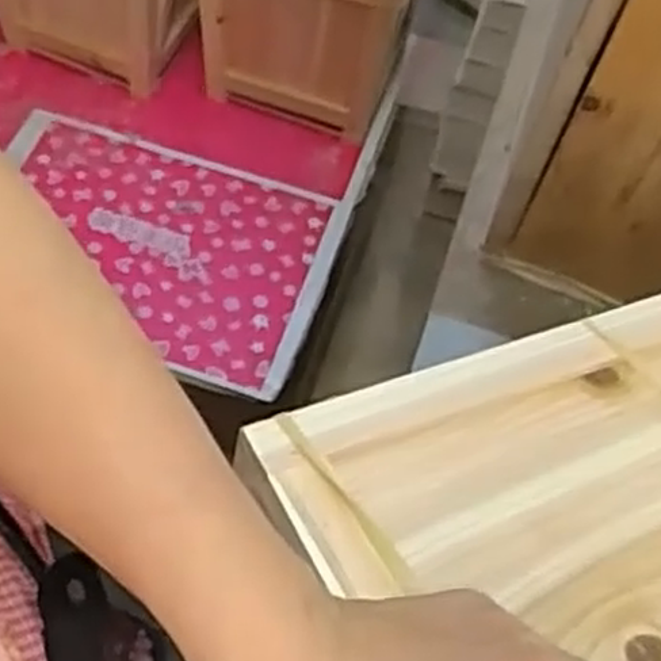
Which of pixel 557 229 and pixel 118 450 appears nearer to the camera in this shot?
pixel 118 450

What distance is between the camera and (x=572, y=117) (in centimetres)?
66.3

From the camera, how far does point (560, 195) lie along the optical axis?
0.735m

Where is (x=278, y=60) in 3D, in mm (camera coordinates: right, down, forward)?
(-60, -309, 1097)

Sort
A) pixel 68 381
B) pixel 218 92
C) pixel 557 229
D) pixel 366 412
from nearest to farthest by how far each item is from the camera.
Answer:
pixel 68 381 → pixel 366 412 → pixel 557 229 → pixel 218 92

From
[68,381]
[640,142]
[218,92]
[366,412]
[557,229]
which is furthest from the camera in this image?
[218,92]

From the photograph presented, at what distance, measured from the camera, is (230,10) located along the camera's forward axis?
1.046 m

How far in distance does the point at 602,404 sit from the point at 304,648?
0.233 metres

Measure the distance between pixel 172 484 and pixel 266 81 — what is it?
0.914 meters

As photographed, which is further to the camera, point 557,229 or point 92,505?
point 557,229

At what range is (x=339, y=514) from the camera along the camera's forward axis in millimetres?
399

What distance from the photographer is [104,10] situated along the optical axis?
1.085 meters

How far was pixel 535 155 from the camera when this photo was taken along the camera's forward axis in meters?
0.729

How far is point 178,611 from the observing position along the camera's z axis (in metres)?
0.283

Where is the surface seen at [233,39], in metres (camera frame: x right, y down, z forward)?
(-0.110, -0.329, 1.082)

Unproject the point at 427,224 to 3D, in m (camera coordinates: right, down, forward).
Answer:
(0.140, -0.159, 1.449)

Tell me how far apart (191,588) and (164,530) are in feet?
0.059

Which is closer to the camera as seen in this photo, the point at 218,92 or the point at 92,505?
the point at 92,505

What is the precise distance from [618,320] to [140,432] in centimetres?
28.7

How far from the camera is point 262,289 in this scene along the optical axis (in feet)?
3.516

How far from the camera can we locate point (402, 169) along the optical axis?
5.560 feet

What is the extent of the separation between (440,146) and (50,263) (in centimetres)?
107.2

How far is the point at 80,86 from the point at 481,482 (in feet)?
2.966
